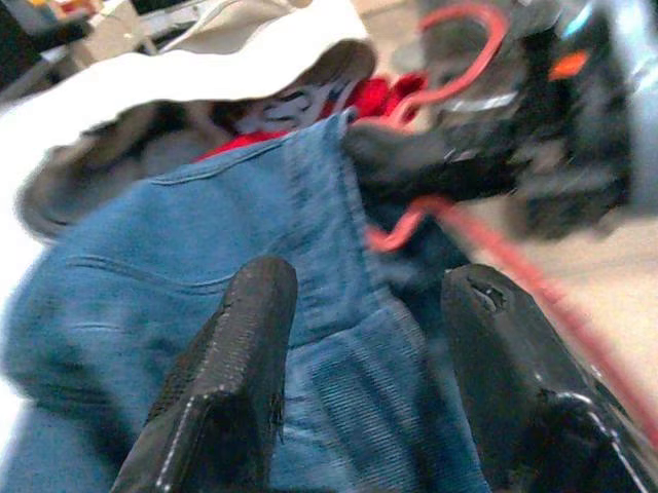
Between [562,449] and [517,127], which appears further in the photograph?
[517,127]

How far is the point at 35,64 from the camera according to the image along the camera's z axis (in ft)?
3.25

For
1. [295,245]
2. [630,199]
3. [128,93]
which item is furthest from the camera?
[128,93]

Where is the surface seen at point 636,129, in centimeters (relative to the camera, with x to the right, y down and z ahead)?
(9.6, -3.6, 12.6)

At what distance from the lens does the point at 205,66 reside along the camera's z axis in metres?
0.36

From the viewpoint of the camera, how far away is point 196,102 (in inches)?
12.22

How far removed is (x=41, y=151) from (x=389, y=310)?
284 millimetres

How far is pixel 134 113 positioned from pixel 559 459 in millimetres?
329

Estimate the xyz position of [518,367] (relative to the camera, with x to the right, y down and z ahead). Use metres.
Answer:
(0.029, 0.019, 0.062)

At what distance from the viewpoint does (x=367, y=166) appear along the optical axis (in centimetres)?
18.8

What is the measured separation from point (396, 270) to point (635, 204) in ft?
0.29

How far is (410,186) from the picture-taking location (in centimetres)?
17.7

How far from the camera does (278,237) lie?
0.652 feet

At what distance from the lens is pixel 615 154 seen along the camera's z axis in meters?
0.13

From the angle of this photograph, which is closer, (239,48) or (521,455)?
(521,455)

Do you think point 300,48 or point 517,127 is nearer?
point 517,127

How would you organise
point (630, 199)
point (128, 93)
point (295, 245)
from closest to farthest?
point (630, 199)
point (295, 245)
point (128, 93)

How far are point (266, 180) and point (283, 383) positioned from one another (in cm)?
15.6

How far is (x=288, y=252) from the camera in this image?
192mm

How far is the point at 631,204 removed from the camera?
0.13m

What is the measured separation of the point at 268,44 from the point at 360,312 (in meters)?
0.33

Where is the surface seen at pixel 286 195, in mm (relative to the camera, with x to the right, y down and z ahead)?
(-21, -25, 209)

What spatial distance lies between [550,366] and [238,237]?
16.9 cm
